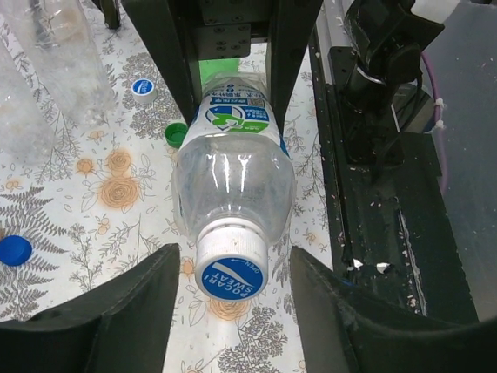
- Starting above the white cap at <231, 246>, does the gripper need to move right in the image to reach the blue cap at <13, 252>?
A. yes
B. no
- B. no
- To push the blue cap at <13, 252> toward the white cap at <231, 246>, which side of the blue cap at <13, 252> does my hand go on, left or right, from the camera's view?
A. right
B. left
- B. left
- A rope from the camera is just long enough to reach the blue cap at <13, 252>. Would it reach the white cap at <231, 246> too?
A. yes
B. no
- A. yes
